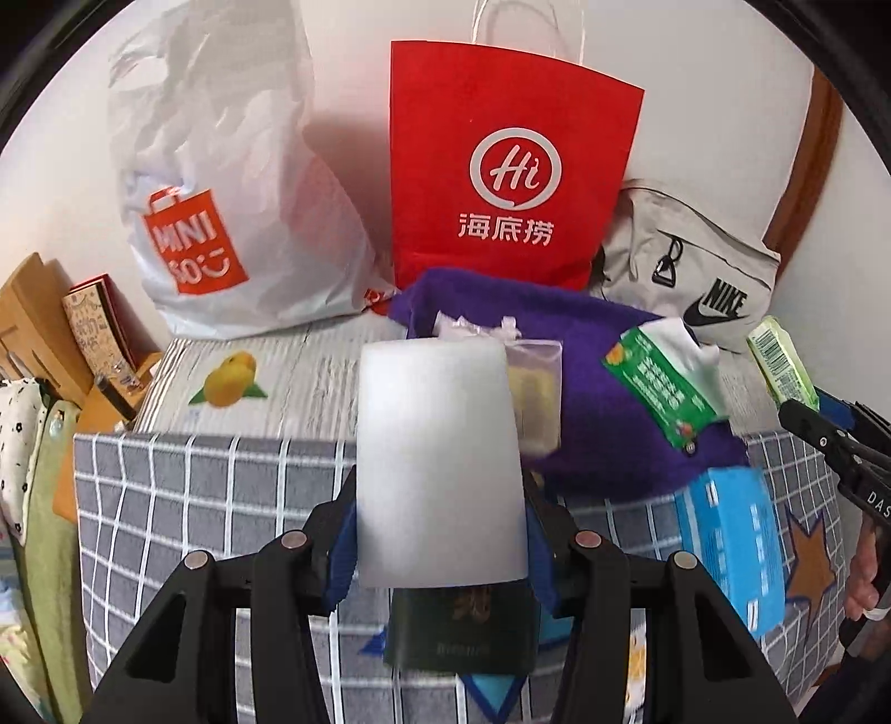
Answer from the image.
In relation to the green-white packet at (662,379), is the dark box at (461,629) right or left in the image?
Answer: Left.
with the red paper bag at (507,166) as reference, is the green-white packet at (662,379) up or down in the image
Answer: Down.
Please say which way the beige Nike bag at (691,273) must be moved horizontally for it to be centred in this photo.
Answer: Left.
